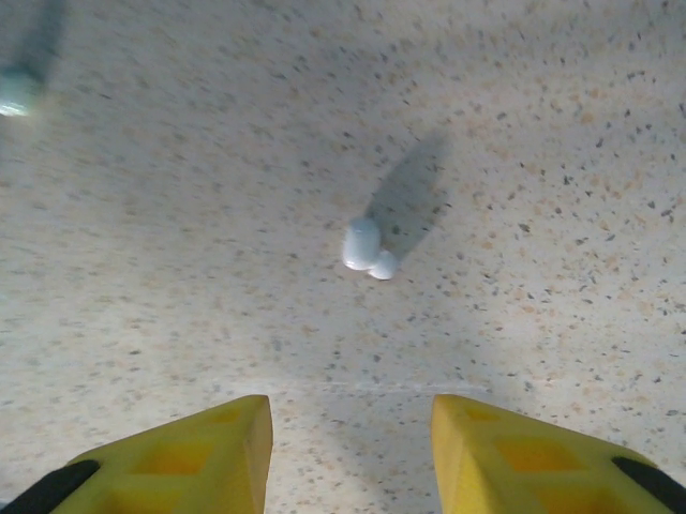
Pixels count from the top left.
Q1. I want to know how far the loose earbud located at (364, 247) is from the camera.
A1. Around 172 mm

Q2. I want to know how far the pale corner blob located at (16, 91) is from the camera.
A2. Around 194 mm

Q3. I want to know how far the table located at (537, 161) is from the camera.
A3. Around 158 mm

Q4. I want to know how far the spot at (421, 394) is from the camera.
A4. Around 184 mm

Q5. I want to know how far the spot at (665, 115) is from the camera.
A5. Around 147 mm

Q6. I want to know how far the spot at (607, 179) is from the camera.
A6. Around 154 mm

